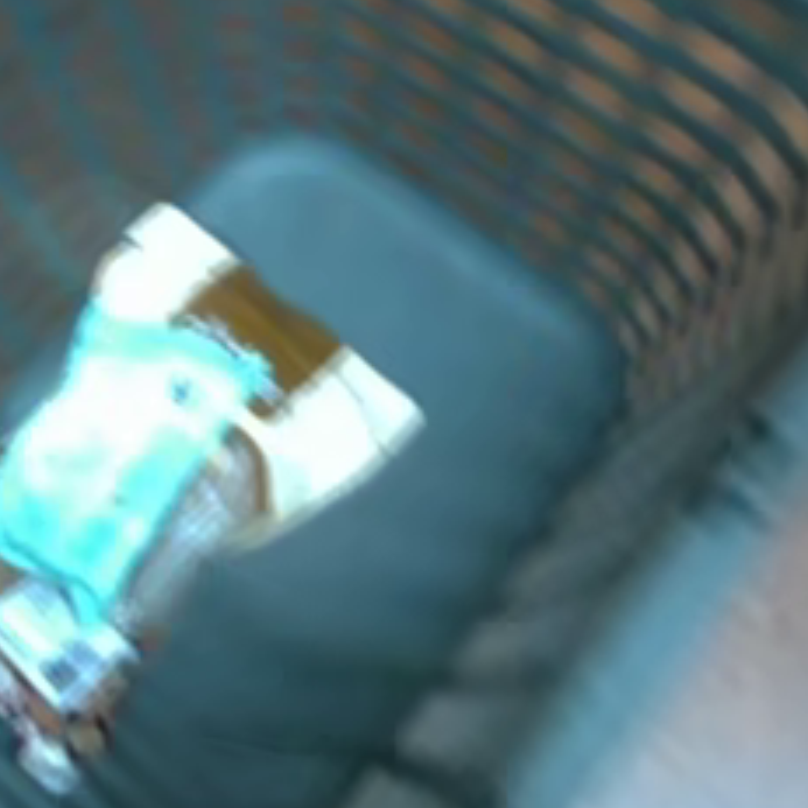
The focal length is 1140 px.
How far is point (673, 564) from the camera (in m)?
0.245
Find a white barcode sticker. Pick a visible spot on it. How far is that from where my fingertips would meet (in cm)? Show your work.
Where the fingertips would meet: pixel (275, 762), depth ≈ 9.5 cm
White barcode sticker: pixel (61, 652), depth ≈ 45.6 cm
Forward = object depth - fingertip depth = 45.6 - 9.5 = 36.1 cm
Right of the fingertips ≈ -9.0 cm
Down from the fingertips ≈ 8.4 cm
Total distance = sqrt(forward^2 + right^2 + down^2) = sqrt(36.1^2 + (-9.0)^2 + 8.4^2) = 38.1 cm
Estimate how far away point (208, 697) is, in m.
0.481
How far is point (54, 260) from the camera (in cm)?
49.7
